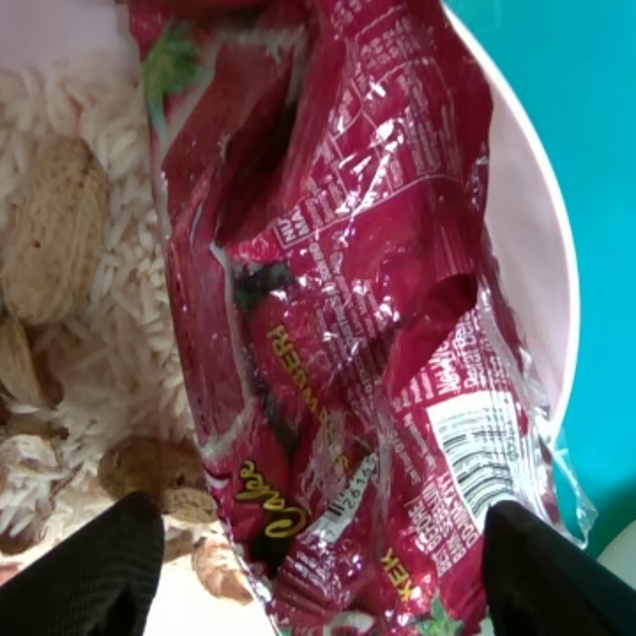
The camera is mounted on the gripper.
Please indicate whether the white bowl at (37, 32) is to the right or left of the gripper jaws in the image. Left
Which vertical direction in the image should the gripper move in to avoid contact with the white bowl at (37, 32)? Down
